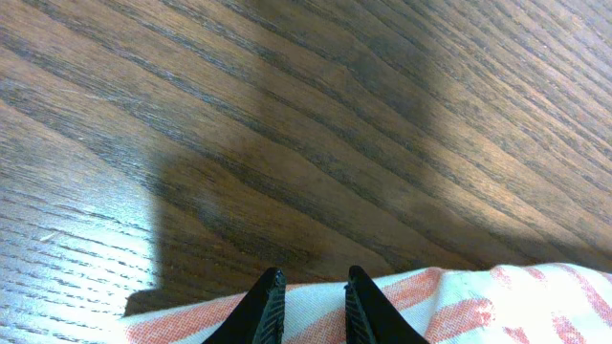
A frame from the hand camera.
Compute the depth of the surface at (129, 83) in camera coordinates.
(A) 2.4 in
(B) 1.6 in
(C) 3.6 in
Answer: C
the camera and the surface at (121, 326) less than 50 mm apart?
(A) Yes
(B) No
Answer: B
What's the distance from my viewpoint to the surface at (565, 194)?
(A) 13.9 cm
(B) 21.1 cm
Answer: A
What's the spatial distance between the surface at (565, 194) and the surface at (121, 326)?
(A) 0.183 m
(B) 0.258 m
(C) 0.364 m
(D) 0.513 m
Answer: A
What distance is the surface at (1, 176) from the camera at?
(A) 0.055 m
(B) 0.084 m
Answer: B
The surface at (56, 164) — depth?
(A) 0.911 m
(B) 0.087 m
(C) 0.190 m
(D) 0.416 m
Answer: B
